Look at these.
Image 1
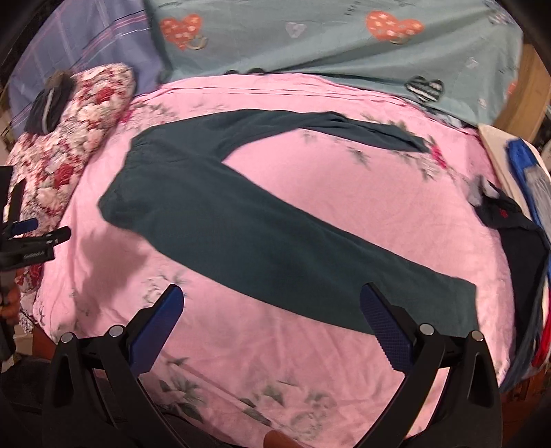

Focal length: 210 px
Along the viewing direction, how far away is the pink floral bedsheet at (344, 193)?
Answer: 33.6 centimeters
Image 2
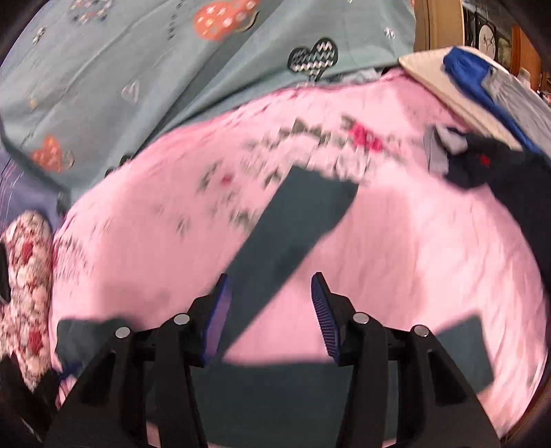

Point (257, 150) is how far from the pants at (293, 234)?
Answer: 17.9 centimeters
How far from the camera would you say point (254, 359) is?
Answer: 19.1 centimeters
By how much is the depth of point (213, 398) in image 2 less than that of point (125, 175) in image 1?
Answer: 19.5 centimeters
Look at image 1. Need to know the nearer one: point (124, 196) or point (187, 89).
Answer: point (124, 196)
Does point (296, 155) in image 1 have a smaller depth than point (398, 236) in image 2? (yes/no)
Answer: no
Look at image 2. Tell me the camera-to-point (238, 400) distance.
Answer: 16.1 centimeters
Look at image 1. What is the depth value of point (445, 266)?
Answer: 26.3 centimeters
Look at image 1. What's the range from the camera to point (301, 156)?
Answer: 38.0 centimeters
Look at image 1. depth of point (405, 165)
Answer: 37.3 centimeters
